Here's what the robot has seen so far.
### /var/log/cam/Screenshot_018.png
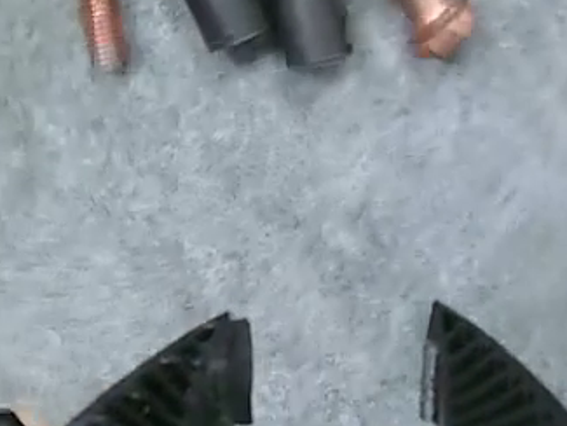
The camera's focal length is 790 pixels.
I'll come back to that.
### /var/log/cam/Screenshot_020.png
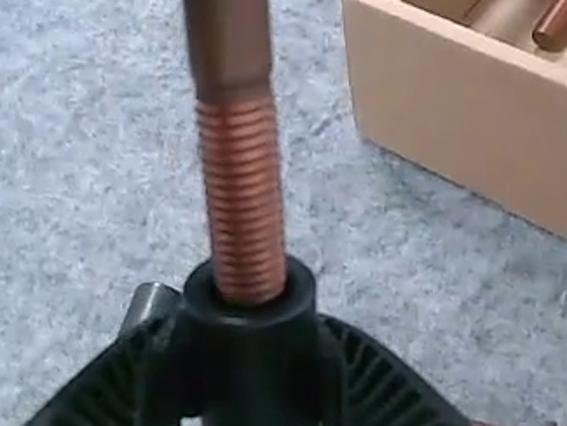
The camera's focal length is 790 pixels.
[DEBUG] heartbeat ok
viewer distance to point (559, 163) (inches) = 9.1
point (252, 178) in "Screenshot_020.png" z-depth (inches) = 4.3
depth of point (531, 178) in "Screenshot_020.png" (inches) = 9.6
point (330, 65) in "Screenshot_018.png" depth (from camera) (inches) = 8.2
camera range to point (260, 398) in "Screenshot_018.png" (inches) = 9.0
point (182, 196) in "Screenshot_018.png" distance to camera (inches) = 8.4
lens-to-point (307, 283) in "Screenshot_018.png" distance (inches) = 8.8
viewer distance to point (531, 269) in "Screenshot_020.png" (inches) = 9.9
